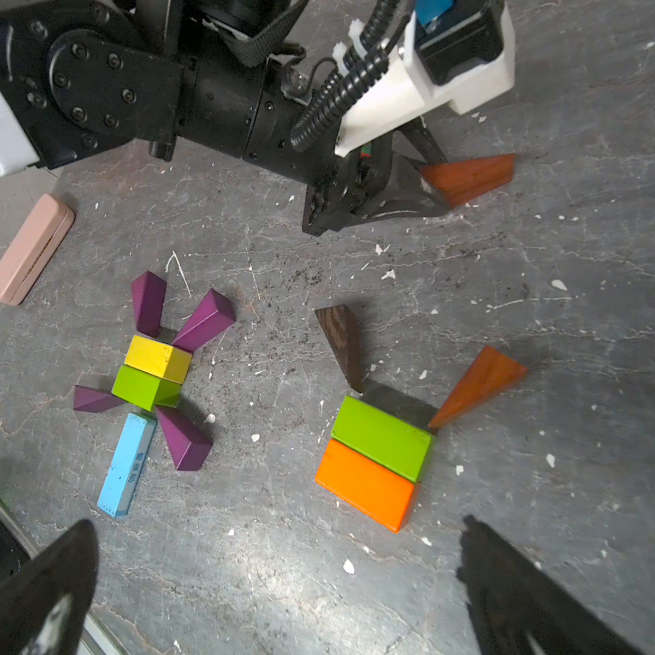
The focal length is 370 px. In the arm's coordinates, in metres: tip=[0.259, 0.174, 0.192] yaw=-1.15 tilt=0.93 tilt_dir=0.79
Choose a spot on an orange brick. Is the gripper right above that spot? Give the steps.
Orange brick: at (364, 483)
Going straight down, the gripper lands at: (398, 509)
Gap right in the picture ≈ -0.019 m
Gap up in the picture ≈ 0.013 m
Picture right, in the arm's axes = (cos(yaw), sin(yaw)) = (cos(-1.15), sin(-1.15)) = (0.408, -0.913)
Picture up, in the arm's axes = (-sin(yaw), cos(yaw)) = (0.913, 0.408)
Move = gap right × picture right + gap up × picture up = -0.019 × (0.408, -0.913) + 0.013 × (0.913, 0.408) = (0.004, 0.023) m
New position = tip + move = (0.259, 0.174) + (0.004, 0.023) = (0.263, 0.197) m
Distance to move = √(0.004² + 0.023²) = 0.023 m
Lined up (within 0.02 m)? 0.023 ≥ 0.02, so no
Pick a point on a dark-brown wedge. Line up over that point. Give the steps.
Dark-brown wedge: at (341, 346)
Going straight down, the gripper lands at: (398, 509)
Gap right in the picture ≈ -0.030 m
Gap up in the picture ≈ 0.100 m
Picture right, in the arm's axes = (cos(yaw), sin(yaw)) = (cos(-1.15), sin(-1.15)) = (0.408, -0.913)
Picture up, in the arm's axes = (-sin(yaw), cos(yaw)) = (0.913, 0.408)
Move = gap right × picture right + gap up × picture up = -0.030 × (0.408, -0.913) + 0.100 × (0.913, 0.408) = (0.079, 0.068) m
New position = tip + move = (0.259, 0.174) + (0.079, 0.068) = (0.338, 0.242) m
Distance to move = √(0.079² + 0.068²) = 0.104 m
Lined up before the move (within 0.02 m)? 0.104 ≥ 0.02, so no
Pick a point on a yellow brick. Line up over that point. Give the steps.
Yellow brick: at (159, 357)
Going straight down, the gripper lands at: (398, 509)
Gap right in the picture ≈ -0.209 m
Gap up in the picture ≈ 0.116 m
Picture right, in the arm's axes = (cos(yaw), sin(yaw)) = (cos(-1.15), sin(-1.15)) = (0.408, -0.913)
Picture up, in the arm's axes = (-sin(yaw), cos(yaw)) = (0.913, 0.408)
Move = gap right × picture right + gap up × picture up = -0.209 × (0.408, -0.913) + 0.116 × (0.913, 0.408) = (0.021, 0.238) m
New position = tip + move = (0.259, 0.174) + (0.021, 0.238) = (0.280, 0.412) m
Distance to move = √(0.021² + 0.238²) = 0.239 m
Lined up before the move (within 0.02 m)? 0.239 ≥ 0.02, so no
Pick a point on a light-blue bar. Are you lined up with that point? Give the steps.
Light-blue bar: at (127, 464)
Going straight down, the gripper lands at: (398, 509)
Gap right in the picture ≈ -0.251 m
Gap up in the picture ≈ 0.029 m
Picture right, in the arm's axes = (cos(yaw), sin(yaw)) = (cos(-1.15), sin(-1.15)) = (0.408, -0.913)
Picture up, in the arm's axes = (-sin(yaw), cos(yaw)) = (0.913, 0.408)
Move = gap right × picture right + gap up × picture up = -0.251 × (0.408, -0.913) + 0.029 × (0.913, 0.408) = (-0.076, 0.241) m
New position = tip + move = (0.259, 0.174) + (-0.076, 0.241) = (0.183, 0.415) m
Distance to move = √((-0.076)² + 0.241²) = 0.253 m
Lined up (within 0.02 m)? 0.253 ≥ 0.02, so no
